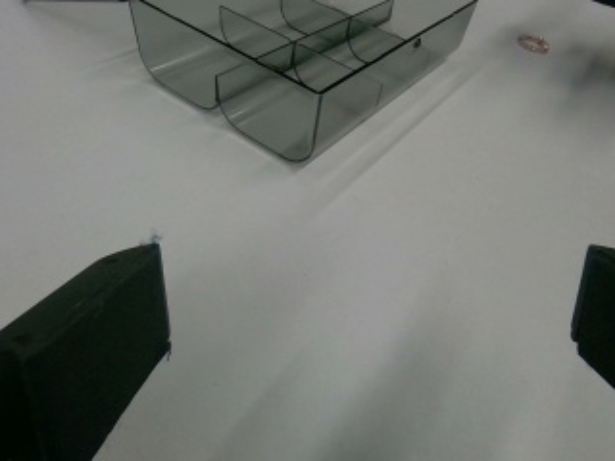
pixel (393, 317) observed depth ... 161 millimeters
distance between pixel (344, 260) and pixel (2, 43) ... 248 millimeters
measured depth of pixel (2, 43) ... 259 millimeters
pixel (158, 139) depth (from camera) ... 216 millimeters
